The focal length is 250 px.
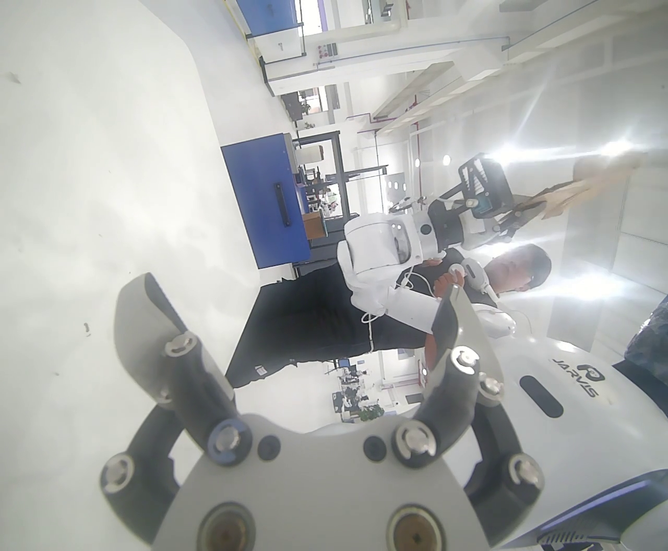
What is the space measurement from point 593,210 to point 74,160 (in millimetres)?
5382

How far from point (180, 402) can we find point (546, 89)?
610.7cm

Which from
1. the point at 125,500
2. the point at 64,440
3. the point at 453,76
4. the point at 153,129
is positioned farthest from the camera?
the point at 453,76

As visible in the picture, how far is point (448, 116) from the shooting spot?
583.1 centimetres

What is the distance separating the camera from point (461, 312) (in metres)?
0.104

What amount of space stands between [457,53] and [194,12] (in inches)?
185.23

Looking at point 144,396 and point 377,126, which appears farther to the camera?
point 377,126

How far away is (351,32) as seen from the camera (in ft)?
15.213

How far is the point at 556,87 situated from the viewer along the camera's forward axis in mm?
3622

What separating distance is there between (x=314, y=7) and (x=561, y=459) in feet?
23.382

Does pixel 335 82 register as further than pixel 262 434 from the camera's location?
Yes

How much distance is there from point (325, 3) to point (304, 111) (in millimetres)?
2236

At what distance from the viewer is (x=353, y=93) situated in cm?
643.8

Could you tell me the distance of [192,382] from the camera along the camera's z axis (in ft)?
0.221

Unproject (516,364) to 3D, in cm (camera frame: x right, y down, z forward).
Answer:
(30.7, 14.2, 38.6)

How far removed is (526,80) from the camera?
403.7 cm

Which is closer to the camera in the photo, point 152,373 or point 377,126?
point 152,373

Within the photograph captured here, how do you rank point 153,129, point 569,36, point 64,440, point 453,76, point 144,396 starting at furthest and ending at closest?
point 453,76, point 569,36, point 153,129, point 144,396, point 64,440

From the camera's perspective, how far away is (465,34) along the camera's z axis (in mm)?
4212

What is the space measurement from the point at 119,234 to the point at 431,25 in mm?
6420

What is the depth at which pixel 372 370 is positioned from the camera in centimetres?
635.7

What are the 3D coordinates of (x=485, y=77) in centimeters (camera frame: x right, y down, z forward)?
(319.3, -392.1, 464.3)

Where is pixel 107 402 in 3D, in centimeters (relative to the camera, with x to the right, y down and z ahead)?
(-18.7, 11.0, 20.4)
